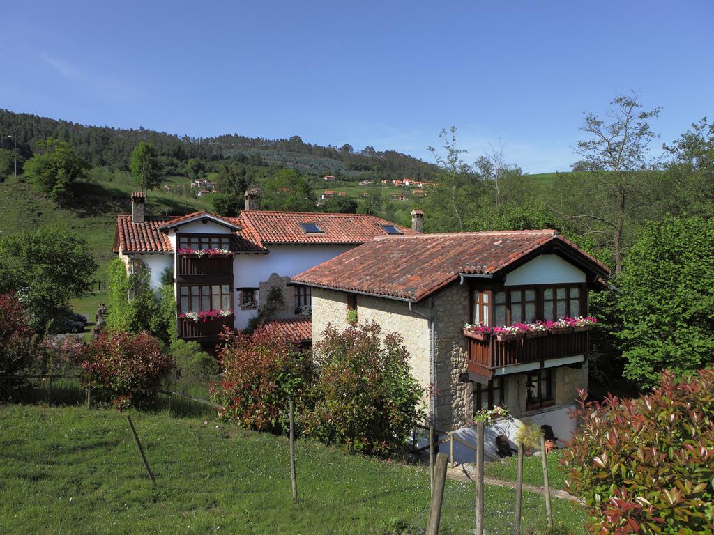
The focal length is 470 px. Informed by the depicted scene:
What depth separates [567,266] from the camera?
14844mm

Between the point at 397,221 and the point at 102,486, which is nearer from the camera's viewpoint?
the point at 102,486

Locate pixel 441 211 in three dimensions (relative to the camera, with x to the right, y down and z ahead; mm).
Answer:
(7293, -4832, 40750)

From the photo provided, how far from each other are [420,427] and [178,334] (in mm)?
12362

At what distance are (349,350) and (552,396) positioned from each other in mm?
8674

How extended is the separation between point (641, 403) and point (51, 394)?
47.1 feet

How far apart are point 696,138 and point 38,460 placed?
35985mm

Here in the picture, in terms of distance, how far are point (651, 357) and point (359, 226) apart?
1557cm

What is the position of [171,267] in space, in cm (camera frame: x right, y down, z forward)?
(-820, 2, 2089)

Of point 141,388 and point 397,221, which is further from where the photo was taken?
point 397,221

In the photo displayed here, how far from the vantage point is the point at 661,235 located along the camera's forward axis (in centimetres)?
1658

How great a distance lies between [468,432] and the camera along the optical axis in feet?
46.6

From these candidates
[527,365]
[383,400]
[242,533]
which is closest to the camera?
[242,533]

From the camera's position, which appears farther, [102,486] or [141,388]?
[141,388]

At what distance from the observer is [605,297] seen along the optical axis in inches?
728

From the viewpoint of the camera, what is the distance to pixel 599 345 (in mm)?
19406

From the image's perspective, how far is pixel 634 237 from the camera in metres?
24.8

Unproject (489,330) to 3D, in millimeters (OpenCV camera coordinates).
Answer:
(3699, 1766, 13250)

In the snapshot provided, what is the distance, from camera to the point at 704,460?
3617mm

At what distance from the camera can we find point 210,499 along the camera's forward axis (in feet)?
25.6

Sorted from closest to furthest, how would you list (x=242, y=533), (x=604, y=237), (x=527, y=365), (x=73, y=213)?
(x=242, y=533), (x=527, y=365), (x=604, y=237), (x=73, y=213)

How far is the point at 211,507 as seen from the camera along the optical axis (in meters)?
7.58

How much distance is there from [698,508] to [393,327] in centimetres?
1160
